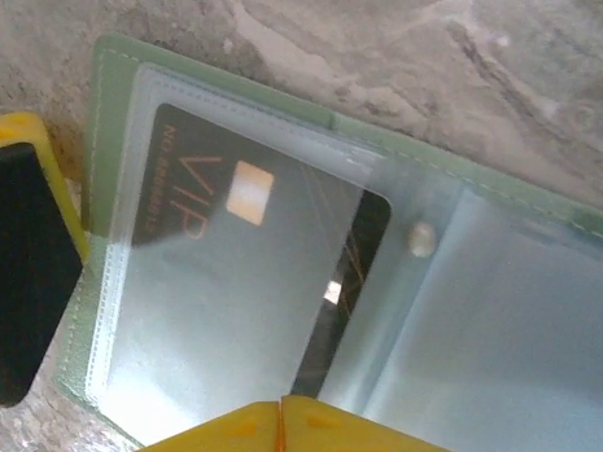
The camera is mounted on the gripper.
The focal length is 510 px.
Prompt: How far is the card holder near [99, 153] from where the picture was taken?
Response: That's 5.0 in.

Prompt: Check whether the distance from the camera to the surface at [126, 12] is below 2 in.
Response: no

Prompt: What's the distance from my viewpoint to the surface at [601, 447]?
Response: Looks like 3.5 in.

